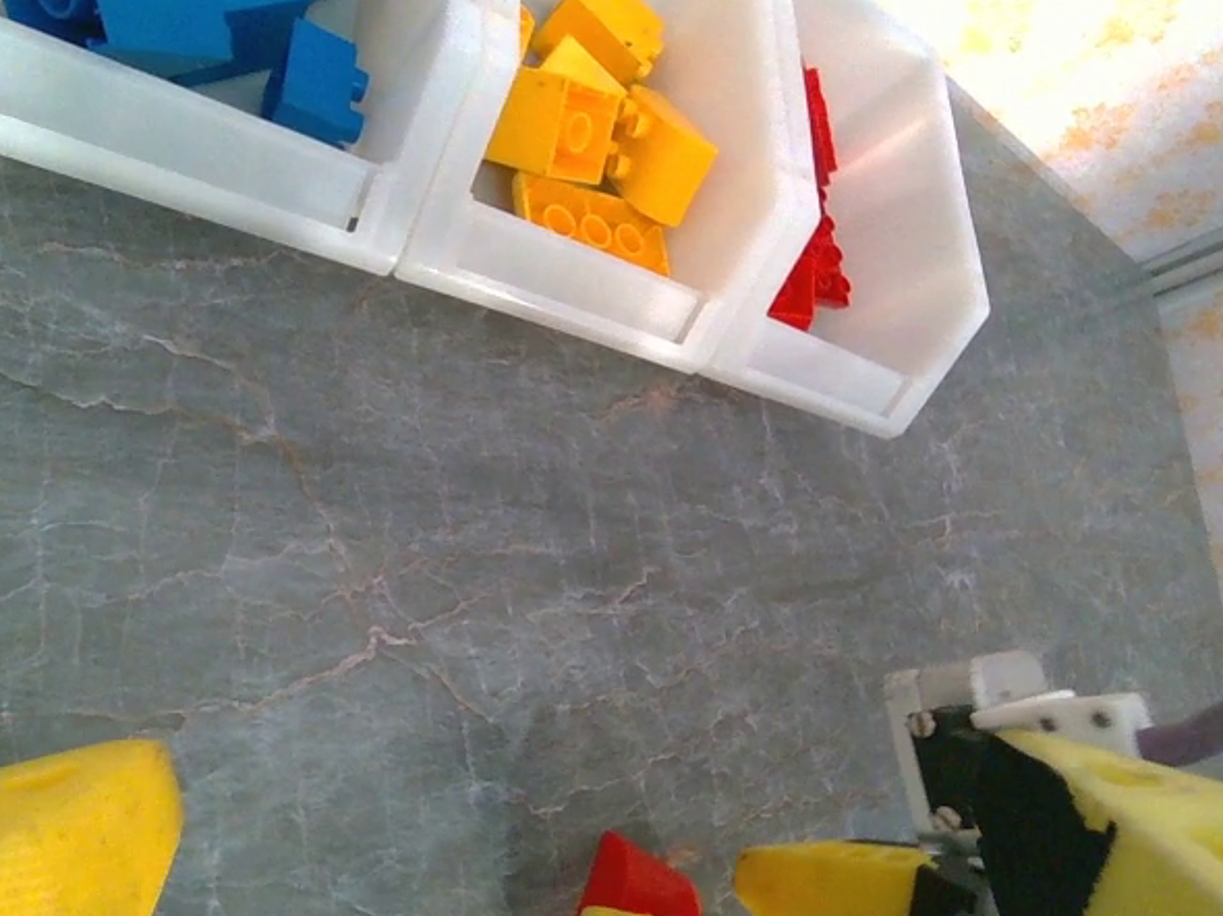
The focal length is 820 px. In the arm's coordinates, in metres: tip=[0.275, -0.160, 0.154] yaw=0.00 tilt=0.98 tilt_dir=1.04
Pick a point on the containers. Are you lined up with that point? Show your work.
Containers: pixel (177, 144)
Going straight down, the gripper lands at: (231, 775)
Gap right in the image ≈ -0.042 m
Gap up in the image ≈ 0.146 m
Image right, in the arm's axes = (cos(yaw), sin(yaw)) = (cos(0.00), sin(0.00)) = (1.000, 0.000)
Image up, in the arm's axes = (-sin(yaw), cos(yaw)) = (0.000, 1.000)
Move = gap right × image right + gap up × image up = -0.042 × (1.000, 0.000) + 0.146 × (0.000, 1.000) = (-0.042, 0.146) m
Target = tip + move = (0.275, -0.160) + (-0.042, 0.146) = (0.233, -0.014) m
Length of the move = √((-0.042)² + 0.146²) = 0.152 m
Lined up (within 0.02 m)? 0.152 ≥ 0.02, so no
